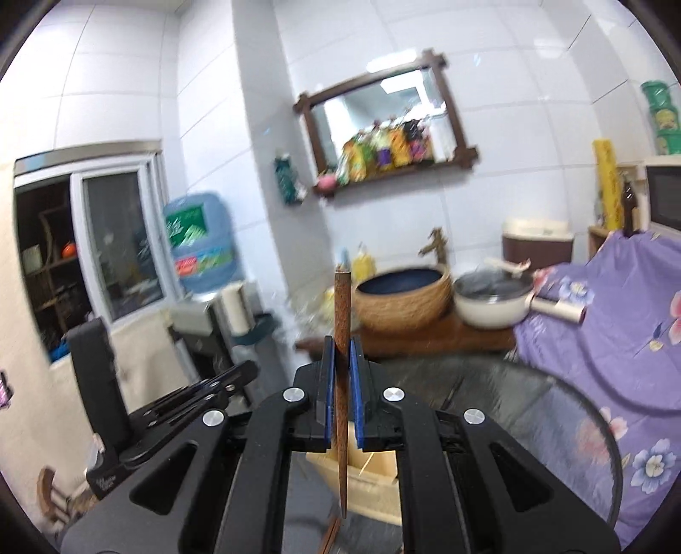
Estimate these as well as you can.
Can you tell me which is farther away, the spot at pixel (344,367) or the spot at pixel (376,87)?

spot at pixel (376,87)

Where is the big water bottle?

It is on top of the water dispenser, next to the window.

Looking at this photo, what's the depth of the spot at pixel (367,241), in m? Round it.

1.25

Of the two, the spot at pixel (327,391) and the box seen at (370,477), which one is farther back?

box seen at (370,477)

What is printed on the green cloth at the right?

The cloth is purple, with flowers.

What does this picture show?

A black gripper holds a brown stick upright over a glass table in a white-tiled room with a sink, a pot and a water dispenser.

